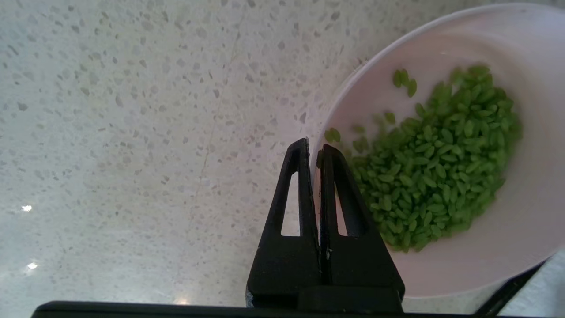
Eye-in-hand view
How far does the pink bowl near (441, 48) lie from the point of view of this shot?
12.8 cm
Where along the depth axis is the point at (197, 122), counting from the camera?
15.0 cm
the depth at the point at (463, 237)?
16.7 cm
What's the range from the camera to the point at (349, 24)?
13.3 cm
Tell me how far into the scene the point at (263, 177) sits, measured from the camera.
16.5 cm
